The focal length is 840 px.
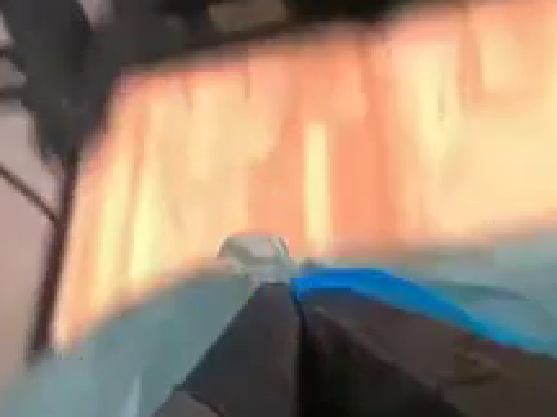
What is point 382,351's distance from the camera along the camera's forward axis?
81 mm

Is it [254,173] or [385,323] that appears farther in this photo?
[254,173]

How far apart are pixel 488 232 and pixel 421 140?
8.9 centimetres

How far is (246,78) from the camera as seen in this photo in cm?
67.3

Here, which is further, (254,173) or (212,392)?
(254,173)

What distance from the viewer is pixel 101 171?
0.663 m

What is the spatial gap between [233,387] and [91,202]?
0.589 m

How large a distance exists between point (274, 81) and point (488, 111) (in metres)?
0.170

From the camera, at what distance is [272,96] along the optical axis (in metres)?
0.652

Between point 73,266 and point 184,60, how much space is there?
0.208 meters

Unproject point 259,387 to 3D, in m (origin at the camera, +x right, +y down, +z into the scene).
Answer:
(-0.002, 0.016, 0.075)

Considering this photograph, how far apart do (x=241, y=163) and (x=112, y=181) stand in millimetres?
109

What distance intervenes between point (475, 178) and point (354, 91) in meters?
0.123

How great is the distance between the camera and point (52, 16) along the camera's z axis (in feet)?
0.626

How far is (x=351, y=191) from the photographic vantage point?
578 mm

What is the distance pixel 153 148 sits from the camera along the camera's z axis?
2.160 ft

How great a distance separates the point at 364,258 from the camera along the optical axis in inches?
21.44

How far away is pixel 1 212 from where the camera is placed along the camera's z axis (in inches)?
71.61

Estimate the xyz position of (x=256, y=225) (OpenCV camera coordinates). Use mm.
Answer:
(-17, 11, 585)

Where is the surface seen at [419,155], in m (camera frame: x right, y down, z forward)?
(0.094, -0.037, 0.577)
